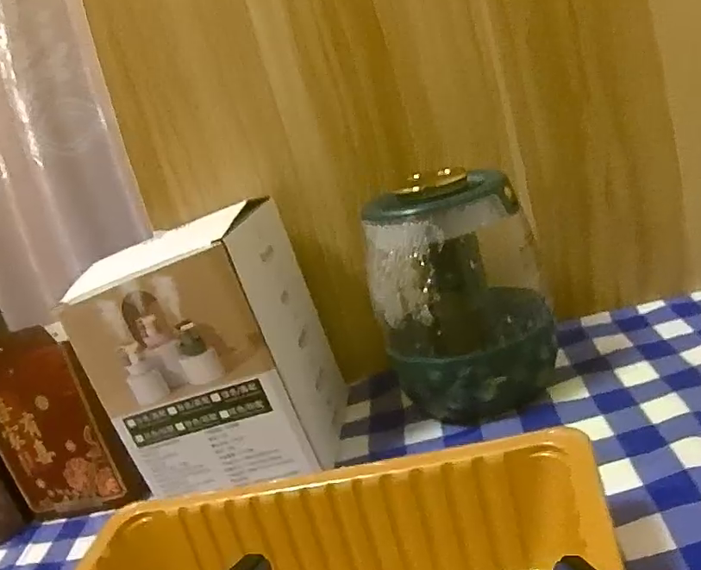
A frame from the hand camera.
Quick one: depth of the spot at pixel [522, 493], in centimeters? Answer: ~29.1 cm
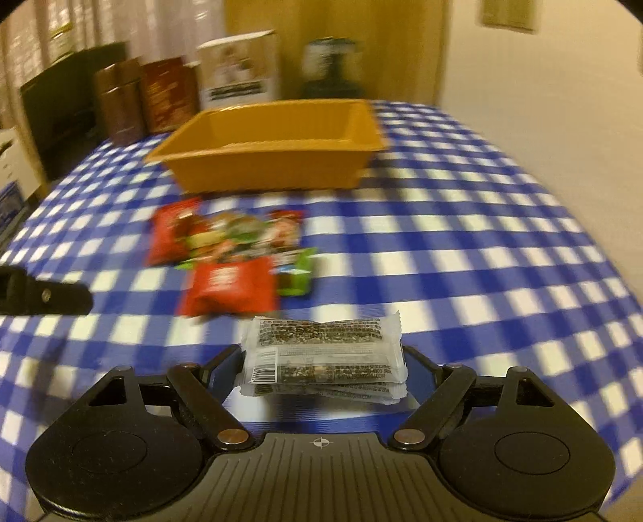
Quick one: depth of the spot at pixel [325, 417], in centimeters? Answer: ~16.3 cm
